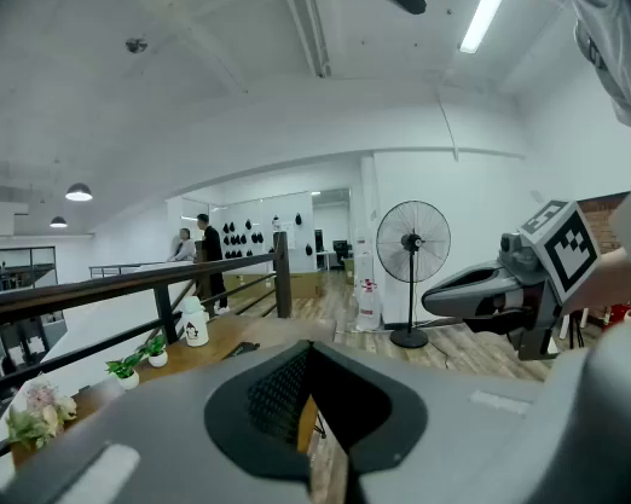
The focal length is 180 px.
[request] Find the depth of the spot at [328, 254].
[reply] 4.89 m
[request] I'd like the distance from the camera to the spot at [216, 104].
[reply] 2.18 m
[request] Say the depth of the spot at [305, 104].
[reply] 2.02 m
[request] Camera distance of the spot at [427, 142]?
[reply] 1.79 m
[request] i need the depth for the spot at [383, 341]
[reply] 1.80 m
